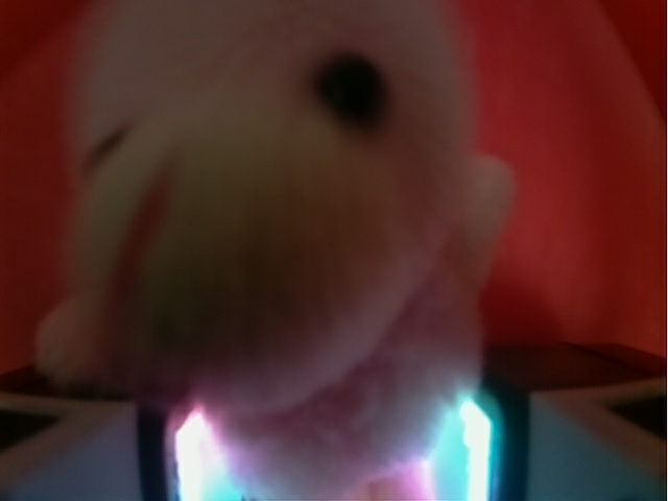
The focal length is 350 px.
Q1. Need depth of the spot at pixel (657, 265) from the camera.
A1. The spot at pixel (657, 265) sits about 0.070 metres away.

Q2. In this picture, how far from the camera is the spot at pixel (613, 167)?
A2. Estimated at 0.067 metres.

Q3. So how far away from us is the spot at pixel (543, 282) in this picture?
A3. 0.070 metres.

Q4. Compute the depth of the spot at pixel (514, 153) in camera coordinates.
A4. About 0.066 metres.

